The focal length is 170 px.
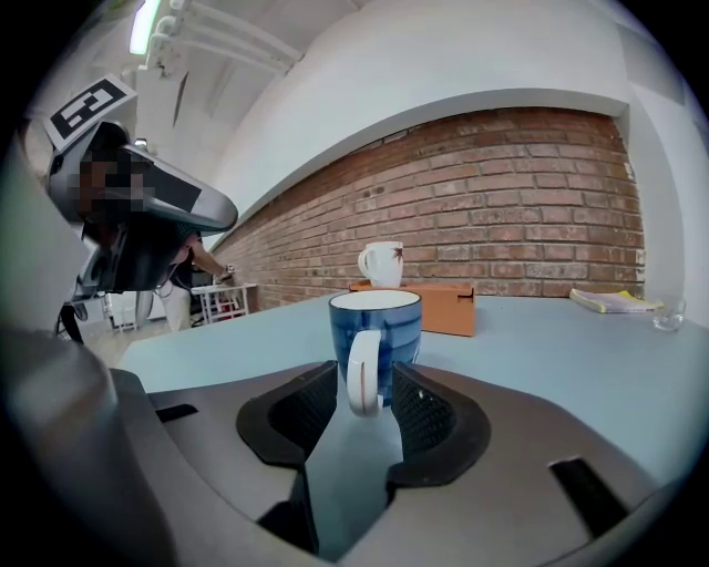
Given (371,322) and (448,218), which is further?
(448,218)

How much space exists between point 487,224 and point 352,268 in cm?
57.9

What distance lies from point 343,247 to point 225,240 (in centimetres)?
261.3

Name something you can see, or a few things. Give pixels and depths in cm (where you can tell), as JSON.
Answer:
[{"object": "white cup", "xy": [381, 263], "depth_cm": 31.3}, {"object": "book", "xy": [615, 298]}, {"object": "orange box", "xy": [433, 306], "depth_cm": 25.8}, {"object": "blue mug", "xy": [374, 327], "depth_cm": 10.7}, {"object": "small glass", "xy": [667, 317]}]

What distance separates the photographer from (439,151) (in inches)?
19.56

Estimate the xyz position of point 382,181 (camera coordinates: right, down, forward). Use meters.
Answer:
(0.096, -0.435, 0.649)

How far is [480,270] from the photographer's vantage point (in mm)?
484

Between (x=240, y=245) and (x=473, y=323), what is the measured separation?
7.445 ft

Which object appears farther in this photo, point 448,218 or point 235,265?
point 235,265

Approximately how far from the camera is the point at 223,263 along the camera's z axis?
2.452 metres

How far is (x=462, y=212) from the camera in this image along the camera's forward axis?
494 mm

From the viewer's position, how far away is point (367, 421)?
11.4 cm

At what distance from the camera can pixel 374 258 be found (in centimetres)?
31.6

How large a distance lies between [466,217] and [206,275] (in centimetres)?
395.7

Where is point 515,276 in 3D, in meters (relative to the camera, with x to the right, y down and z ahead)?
(0.492, -0.020, 0.417)

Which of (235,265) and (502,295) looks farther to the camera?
(235,265)

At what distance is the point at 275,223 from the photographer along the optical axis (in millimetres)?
1188

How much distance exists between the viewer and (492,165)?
0.404 meters
